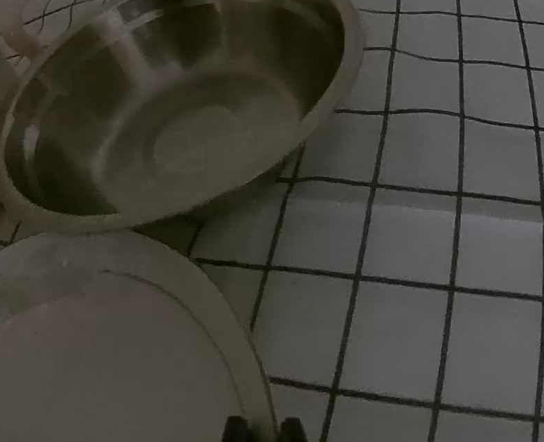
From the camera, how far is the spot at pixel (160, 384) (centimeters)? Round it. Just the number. 17
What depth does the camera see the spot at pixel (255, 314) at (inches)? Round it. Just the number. 8
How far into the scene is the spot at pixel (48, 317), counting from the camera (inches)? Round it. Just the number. 8
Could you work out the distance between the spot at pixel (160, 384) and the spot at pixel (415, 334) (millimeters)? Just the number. 96
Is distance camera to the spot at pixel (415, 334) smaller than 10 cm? no
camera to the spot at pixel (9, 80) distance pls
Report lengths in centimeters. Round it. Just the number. 25
